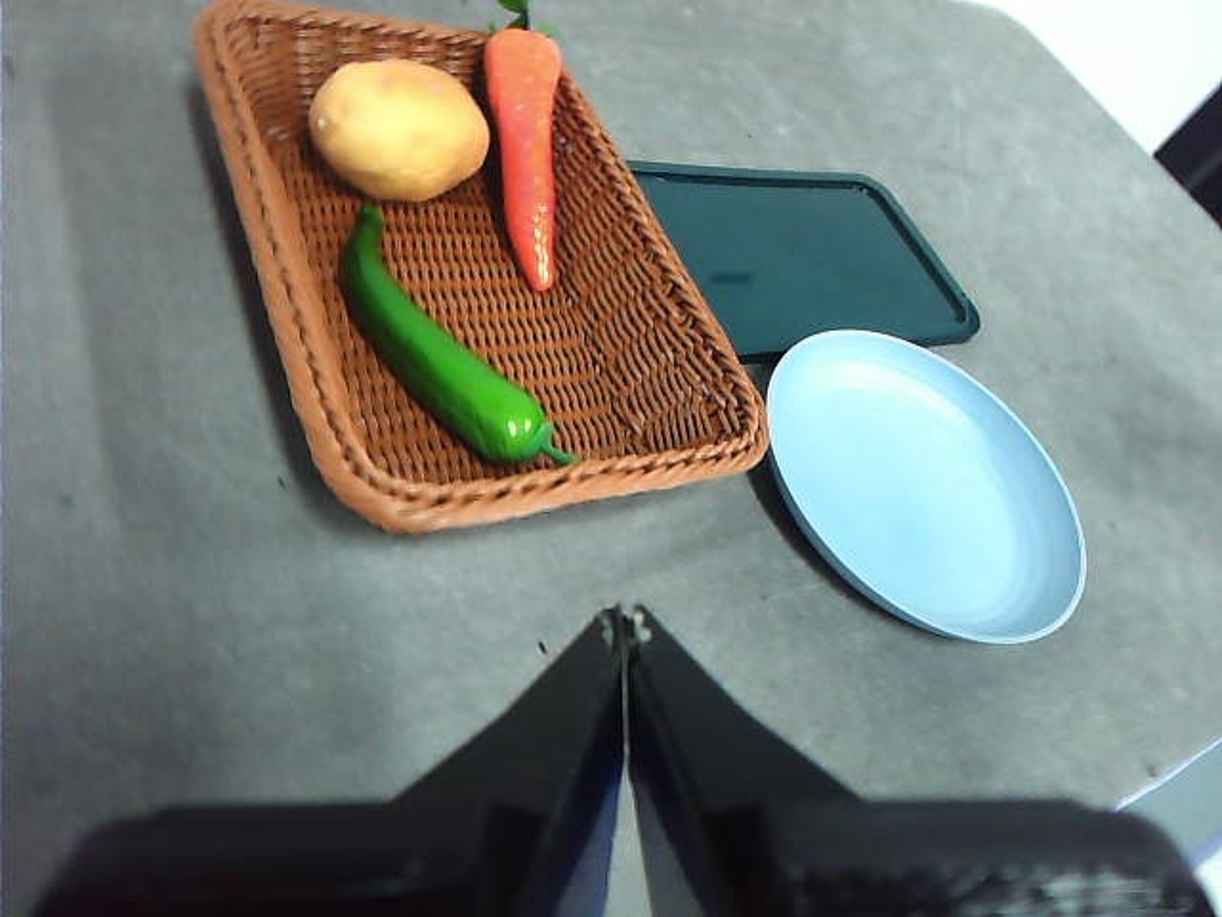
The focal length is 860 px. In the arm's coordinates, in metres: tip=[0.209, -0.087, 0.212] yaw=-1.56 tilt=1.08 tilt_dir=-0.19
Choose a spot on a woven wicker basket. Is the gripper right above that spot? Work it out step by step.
Woven wicker basket: pixel (327, 402)
Spot straight below the gripper: below the picture
Gap right in the picture: about -0.061 m
Gap up in the picture: about 0.154 m
Picture right, in the arm's axes = (cos(yaw), sin(yaw)) = (cos(-1.56), sin(-1.56)) = (0.011, -1.000)
Picture up, in the arm's axes = (-sin(yaw), cos(yaw)) = (1.000, 0.011)
Move = gap right * picture right + gap up * picture up = -0.061 * (0.011, -1.000) + 0.154 * (1.000, 0.011) = (0.153, 0.063) m
New position = tip + move = (0.209, -0.087) + (0.153, 0.063) = (0.362, -0.024) m
Length of the move = sqrt(0.153^2 + 0.063^2) = 0.165 m
Lined up (within 0.02 m)? 0.165 >= 0.02, so no
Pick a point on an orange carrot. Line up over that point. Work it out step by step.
Orange carrot: pixel (526, 140)
Spot straight below the gripper: below the picture
Gap right in the picture: about -0.005 m
Gap up in the picture: about 0.354 m
Picture right, in the arm's axes = (cos(yaw), sin(yaw)) = (cos(-1.56), sin(-1.56)) = (0.011, -1.000)
Picture up, in the arm's axes = (-sin(yaw), cos(yaw)) = (1.000, 0.011)
Move = gap right * picture right + gap up * picture up = -0.005 * (0.011, -1.000) + 0.354 * (1.000, 0.011) = (0.354, 0.009) m
New position = tip + move = (0.209, -0.087) + (0.354, 0.009) = (0.563, -0.078) m
Length of the move = sqrt(0.354^2 + 0.009^2) = 0.354 m
Lined up already (within 0.02 m)? 0.354 >= 0.02, so no
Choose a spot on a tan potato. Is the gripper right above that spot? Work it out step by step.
Tan potato: pixel (398, 128)
Spot straight below the gripper: below the picture
Gap right in the picture: about -0.065 m
Gap up in the picture: about 0.316 m
Picture right, in the arm's axes = (cos(yaw), sin(yaw)) = (cos(-1.56), sin(-1.56)) = (0.011, -1.000)
Picture up, in the arm's axes = (-sin(yaw), cos(yaw)) = (1.000, 0.011)
Move = gap right * picture right + gap up * picture up = -0.065 * (0.011, -1.000) + 0.316 * (1.000, 0.011) = (0.315, 0.068) m
New position = tip + move = (0.209, -0.087) + (0.315, 0.068) = (0.524, -0.019) m
Length of the move = sqrt(0.315^2 + 0.068^2) = 0.322 m
Lined up (within 0.02 m)? 0.322 >= 0.02, so no
